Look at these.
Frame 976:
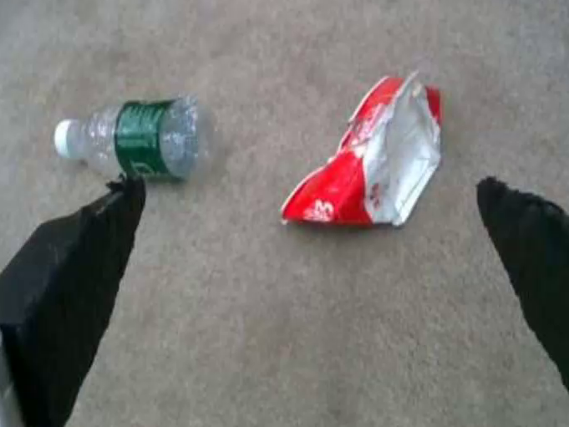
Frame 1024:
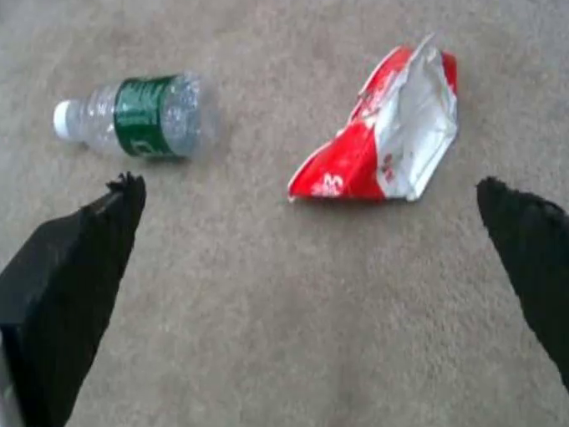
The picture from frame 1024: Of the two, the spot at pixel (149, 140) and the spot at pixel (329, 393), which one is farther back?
The spot at pixel (149, 140)

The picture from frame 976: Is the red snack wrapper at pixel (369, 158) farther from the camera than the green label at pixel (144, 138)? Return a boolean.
False

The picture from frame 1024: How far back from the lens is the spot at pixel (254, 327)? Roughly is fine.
0.30 meters

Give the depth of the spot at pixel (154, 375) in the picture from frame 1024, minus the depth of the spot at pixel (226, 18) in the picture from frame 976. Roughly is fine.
-0.24 meters

